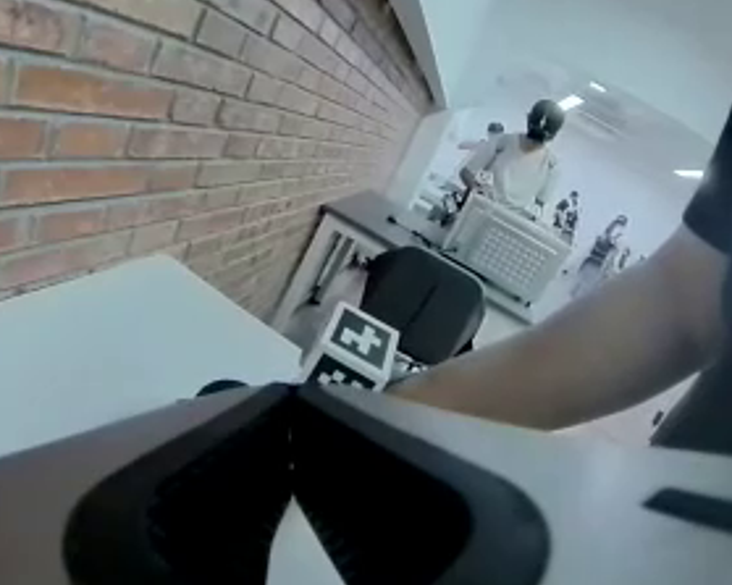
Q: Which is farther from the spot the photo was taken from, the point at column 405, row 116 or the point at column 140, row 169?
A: The point at column 405, row 116 is further away.
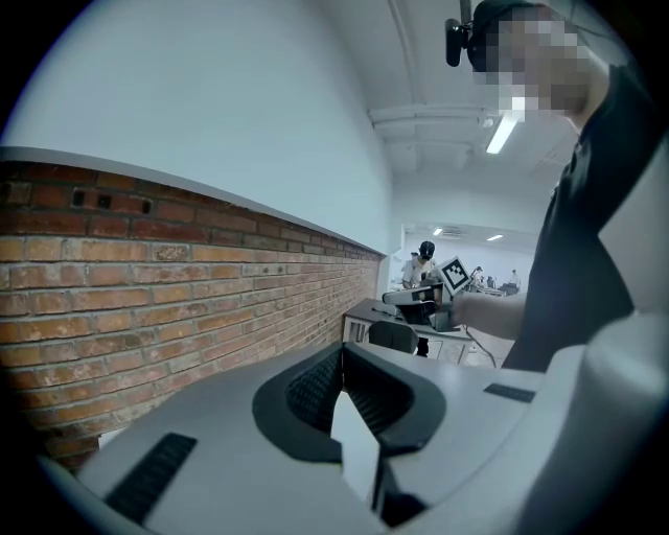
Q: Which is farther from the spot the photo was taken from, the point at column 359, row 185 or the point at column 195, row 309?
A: The point at column 359, row 185 is further away.
